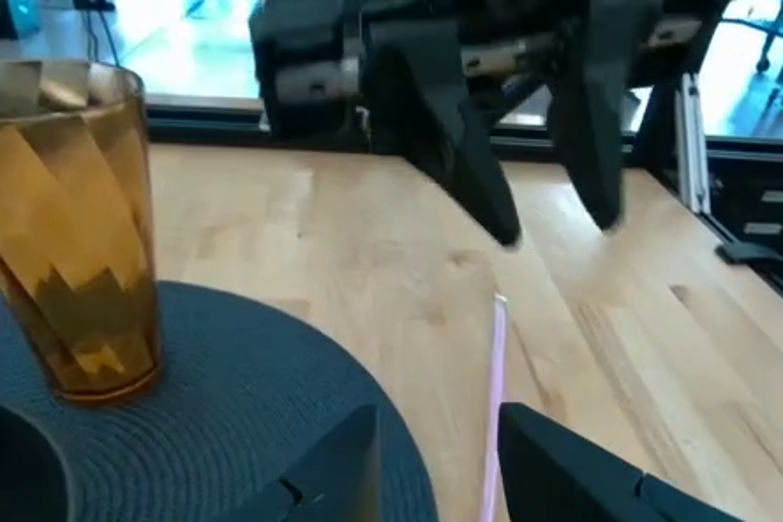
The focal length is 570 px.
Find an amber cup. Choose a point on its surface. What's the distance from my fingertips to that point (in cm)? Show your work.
Where the fingertips would meet: pixel (435, 423), depth: about 11.0 cm
Amber cup: pixel (30, 124), depth: about 21.0 cm
Forward = object depth - fingertip depth = 21.0 - 11.0 = 10.0 cm
Right of the fingertips: about -14.0 cm
Down from the fingertips: about -9.3 cm
Total distance = sqrt(forward^2 + right^2 + down^2) = sqrt(10.0^2 + (-14.0)^2 + (-9.3)^2) = 19.6 cm
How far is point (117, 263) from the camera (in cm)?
26.5
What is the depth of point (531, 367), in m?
0.362
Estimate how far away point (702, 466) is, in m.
0.307
